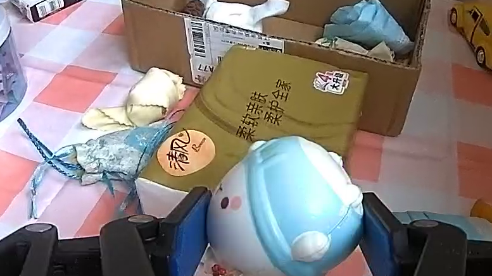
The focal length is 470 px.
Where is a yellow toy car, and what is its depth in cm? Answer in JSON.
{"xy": [485, 27], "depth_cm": 42.4}
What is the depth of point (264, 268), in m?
0.113
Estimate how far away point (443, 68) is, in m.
0.421
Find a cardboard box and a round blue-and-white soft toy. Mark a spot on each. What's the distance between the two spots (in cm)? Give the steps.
Cardboard box: at (166, 38), depth ≈ 34.8 cm
Round blue-and-white soft toy: at (285, 212), depth ≈ 11.4 cm
Difference in the image plane ≈ 11.5 cm
Depth difference = 34.8 − 11.4 = 23.4 cm
Straight-line distance = √(difference in the image plane² + depth difference²) = √(11.5² + 23.4²) = 26.1 cm
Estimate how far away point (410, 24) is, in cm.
41.7
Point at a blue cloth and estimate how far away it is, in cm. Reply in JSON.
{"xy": [366, 24], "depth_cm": 35.2}
